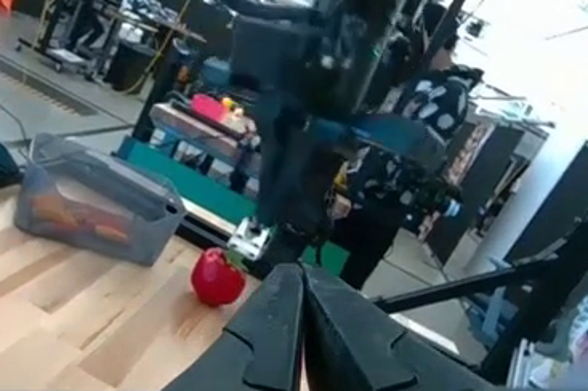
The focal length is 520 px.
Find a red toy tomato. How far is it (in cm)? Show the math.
Position in the image: (217, 278)
Edges: (198, 297), (235, 260)
Size in the image = sqrt((235 - 198)^2 + (297 - 260)^2) = 52 px
Real size ≈ 6.4 cm
Depth = focal length * real size / size in the image = 520 * 6.4 / 52 = 64.0 cm
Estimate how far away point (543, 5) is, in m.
4.407
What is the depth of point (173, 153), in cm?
184.2
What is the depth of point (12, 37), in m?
4.993
